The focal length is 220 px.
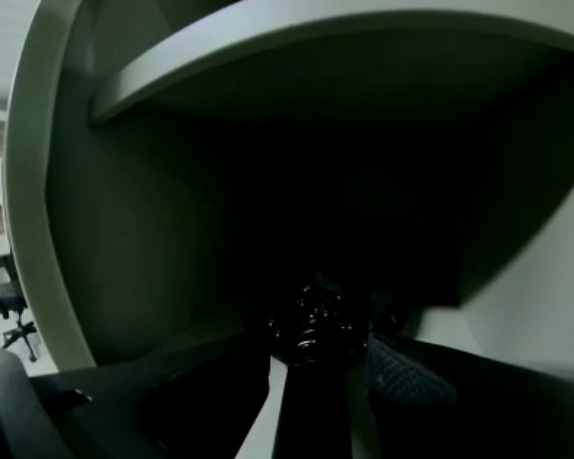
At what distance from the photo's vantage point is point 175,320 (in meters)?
0.195

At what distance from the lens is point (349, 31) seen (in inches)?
2.41

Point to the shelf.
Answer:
(362, 16)

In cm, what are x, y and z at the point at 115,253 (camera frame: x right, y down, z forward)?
(-12.2, 1.6, 13.8)

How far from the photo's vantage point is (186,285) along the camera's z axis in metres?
0.206

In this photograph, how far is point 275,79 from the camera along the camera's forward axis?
0.107 metres

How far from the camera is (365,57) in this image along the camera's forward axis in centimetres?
8.1

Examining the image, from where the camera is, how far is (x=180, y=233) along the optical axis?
0.633 ft

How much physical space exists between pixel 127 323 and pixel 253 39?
0.658 ft

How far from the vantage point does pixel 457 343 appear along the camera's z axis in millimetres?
150

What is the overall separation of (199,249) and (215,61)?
0.173 metres

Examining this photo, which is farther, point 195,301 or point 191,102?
point 195,301

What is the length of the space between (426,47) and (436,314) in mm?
241

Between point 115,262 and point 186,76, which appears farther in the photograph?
point 115,262

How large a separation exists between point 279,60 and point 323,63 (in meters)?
0.021

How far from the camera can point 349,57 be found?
0.082m

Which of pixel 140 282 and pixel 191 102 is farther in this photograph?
pixel 140 282

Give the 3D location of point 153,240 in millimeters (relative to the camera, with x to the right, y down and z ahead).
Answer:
(-109, 8, 168)

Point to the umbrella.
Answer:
[314, 437]
